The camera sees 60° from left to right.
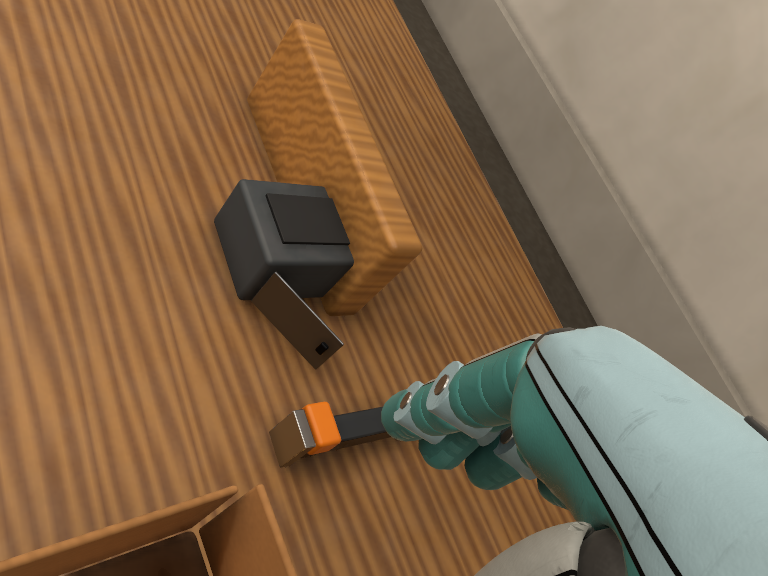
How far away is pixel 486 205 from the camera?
1.421m

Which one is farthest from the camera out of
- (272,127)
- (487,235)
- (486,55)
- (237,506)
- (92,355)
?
(486,55)

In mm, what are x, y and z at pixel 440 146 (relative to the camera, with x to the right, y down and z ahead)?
(122, -306, 1443)

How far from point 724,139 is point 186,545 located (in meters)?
2.585

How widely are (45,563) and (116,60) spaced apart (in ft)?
2.771

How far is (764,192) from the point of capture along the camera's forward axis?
241.9cm

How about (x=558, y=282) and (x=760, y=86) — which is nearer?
(x=760, y=86)

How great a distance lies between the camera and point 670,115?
267.4cm

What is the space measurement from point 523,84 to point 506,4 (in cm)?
46.1

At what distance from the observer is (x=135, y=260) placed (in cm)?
85.8

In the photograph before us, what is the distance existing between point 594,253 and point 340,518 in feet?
7.572

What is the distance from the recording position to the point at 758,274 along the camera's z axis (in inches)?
96.10

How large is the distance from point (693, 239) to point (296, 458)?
2.279m

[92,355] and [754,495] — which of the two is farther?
[92,355]

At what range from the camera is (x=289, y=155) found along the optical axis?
3.477 ft

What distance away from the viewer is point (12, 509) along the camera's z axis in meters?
0.635

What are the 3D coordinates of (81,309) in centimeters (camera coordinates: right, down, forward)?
(-35.4, 2.5, 78.1)

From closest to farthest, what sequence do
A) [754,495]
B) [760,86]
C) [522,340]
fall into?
[754,495]
[522,340]
[760,86]

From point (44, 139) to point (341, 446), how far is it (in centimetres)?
56.1

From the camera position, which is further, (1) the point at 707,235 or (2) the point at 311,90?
(1) the point at 707,235

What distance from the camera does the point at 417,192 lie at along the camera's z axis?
130.0cm

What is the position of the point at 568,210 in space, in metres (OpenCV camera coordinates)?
(0.823, -0.346, 2.972)

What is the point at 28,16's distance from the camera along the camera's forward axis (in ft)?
3.197
